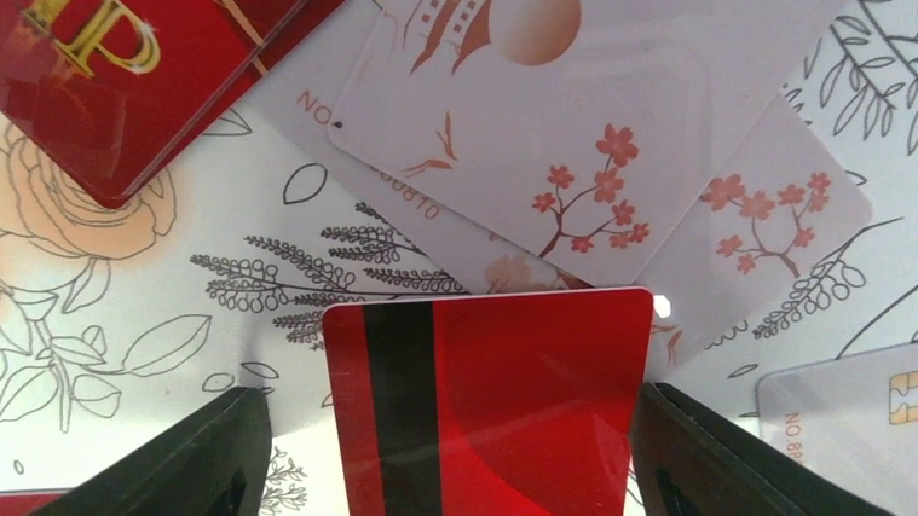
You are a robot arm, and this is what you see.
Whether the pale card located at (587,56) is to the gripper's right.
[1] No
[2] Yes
[2] Yes
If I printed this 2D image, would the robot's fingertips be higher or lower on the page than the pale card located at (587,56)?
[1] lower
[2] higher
[1] lower
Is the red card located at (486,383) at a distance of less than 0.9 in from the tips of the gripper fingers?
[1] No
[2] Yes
[2] Yes
